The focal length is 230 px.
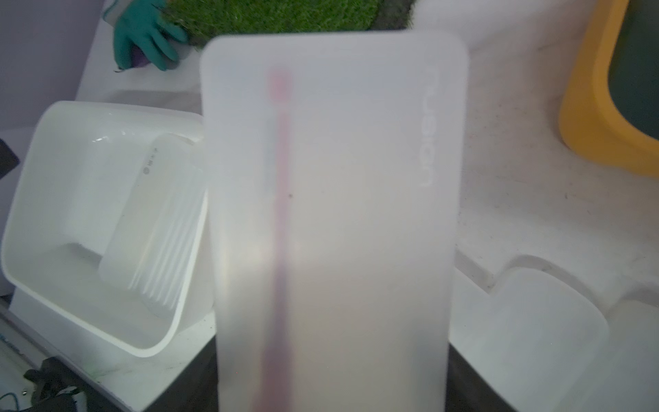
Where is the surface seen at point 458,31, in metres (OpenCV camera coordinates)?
(0.149, -0.178, 0.258)

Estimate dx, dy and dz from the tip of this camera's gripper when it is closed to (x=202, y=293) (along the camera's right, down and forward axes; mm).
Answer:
(-137, 45, 161)

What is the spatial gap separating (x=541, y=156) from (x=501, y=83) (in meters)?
0.080

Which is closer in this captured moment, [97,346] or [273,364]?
[273,364]

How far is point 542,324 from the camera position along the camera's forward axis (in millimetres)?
205

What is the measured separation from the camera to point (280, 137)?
2.39 inches

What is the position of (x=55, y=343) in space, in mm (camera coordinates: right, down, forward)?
(-447, 221, 381)

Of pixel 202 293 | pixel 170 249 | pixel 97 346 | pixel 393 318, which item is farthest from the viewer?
pixel 97 346

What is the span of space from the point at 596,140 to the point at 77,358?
682 mm

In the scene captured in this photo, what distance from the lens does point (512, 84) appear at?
236 millimetres

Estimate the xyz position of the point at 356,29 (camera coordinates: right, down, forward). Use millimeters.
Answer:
(37, -188, 271)

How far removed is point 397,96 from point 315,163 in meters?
0.026

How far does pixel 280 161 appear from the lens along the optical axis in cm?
6.1

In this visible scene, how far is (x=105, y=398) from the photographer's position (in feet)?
1.087

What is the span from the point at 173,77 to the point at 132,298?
322 mm

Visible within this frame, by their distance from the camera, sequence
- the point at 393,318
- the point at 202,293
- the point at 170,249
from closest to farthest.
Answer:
1. the point at 393,318
2. the point at 202,293
3. the point at 170,249

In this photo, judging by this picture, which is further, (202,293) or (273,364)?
(202,293)

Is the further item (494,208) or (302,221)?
(494,208)

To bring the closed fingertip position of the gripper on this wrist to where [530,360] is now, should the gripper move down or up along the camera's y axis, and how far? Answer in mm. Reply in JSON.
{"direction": "down", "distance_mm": 81}

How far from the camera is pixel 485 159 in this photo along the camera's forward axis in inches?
9.23

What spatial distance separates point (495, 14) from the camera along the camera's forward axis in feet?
0.817

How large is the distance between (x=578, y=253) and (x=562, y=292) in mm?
35

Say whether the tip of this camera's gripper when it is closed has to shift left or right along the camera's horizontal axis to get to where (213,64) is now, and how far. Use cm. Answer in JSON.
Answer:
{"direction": "left", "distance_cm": 3.0}

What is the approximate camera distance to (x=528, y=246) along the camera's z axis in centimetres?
21.5

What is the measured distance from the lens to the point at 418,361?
0.061 metres

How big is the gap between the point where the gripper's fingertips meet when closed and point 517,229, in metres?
0.222
